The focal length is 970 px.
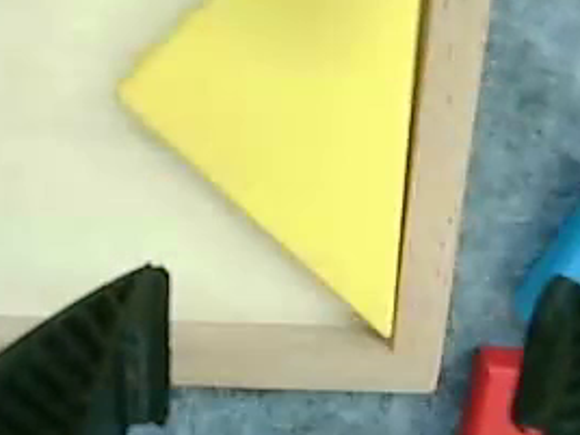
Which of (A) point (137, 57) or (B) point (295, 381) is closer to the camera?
(A) point (137, 57)

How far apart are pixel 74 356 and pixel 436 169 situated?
0.268 feet

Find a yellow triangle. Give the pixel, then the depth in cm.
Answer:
[308,100], 16.1 cm

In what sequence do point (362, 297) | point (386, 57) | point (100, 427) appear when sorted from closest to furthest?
point (100, 427), point (386, 57), point (362, 297)

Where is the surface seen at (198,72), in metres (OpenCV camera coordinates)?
(-0.015, -0.024, 0.157)

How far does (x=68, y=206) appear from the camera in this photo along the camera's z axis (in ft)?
0.581

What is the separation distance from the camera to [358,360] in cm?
18.7

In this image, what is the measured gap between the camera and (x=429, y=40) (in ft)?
0.513

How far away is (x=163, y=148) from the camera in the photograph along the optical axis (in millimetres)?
172

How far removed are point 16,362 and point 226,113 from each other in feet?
0.227

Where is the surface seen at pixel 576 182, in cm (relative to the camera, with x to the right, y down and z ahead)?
(5.1, -0.6, 17.9)

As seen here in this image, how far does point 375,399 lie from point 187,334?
42 millimetres

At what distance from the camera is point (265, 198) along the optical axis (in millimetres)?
169

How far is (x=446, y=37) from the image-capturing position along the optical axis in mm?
156

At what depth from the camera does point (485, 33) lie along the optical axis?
0.165m

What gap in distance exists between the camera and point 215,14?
0.152 meters

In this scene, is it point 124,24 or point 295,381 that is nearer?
point 124,24

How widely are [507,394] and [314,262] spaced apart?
0.047 metres
